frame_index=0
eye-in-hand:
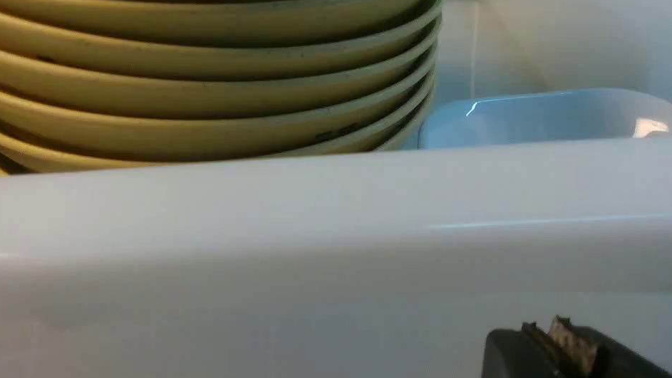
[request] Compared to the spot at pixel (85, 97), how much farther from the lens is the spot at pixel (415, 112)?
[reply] 6.6 cm.
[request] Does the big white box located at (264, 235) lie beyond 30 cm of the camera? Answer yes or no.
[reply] No.
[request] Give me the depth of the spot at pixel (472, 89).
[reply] 47.9 cm.
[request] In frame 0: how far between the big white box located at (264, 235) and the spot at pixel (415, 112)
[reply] 15.7 cm.
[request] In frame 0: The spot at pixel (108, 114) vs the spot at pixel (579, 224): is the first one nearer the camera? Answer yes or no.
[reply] No.
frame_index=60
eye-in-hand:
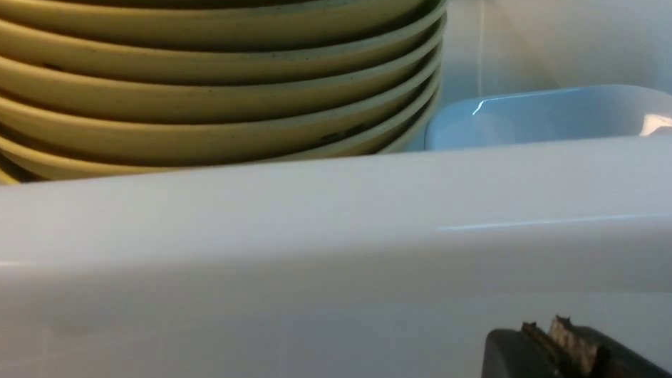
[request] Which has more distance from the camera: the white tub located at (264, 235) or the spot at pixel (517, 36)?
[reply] The spot at pixel (517, 36).
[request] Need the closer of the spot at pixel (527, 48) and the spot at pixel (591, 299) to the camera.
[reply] The spot at pixel (591, 299).
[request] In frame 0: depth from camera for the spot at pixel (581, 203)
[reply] 11.8 cm.
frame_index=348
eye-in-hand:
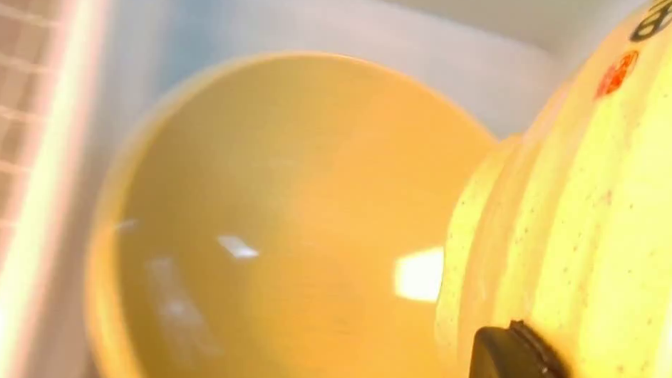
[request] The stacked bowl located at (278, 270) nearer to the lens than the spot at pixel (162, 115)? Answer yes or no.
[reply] No.
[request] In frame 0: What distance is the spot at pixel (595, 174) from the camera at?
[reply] 12.4 cm.
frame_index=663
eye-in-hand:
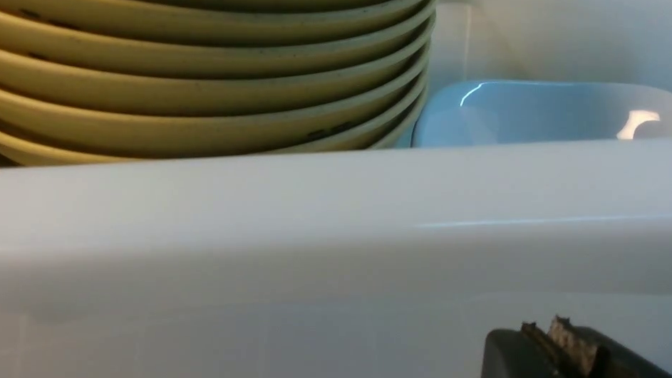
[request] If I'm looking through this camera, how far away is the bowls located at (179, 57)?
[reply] 18.5 cm.
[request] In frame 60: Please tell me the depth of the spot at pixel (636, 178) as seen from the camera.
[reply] 12.3 cm.
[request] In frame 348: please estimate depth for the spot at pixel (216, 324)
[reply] 31.8 cm.
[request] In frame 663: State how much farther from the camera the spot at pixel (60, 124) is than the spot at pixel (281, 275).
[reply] 8.1 cm.
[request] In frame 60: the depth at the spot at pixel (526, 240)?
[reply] 11.5 cm.
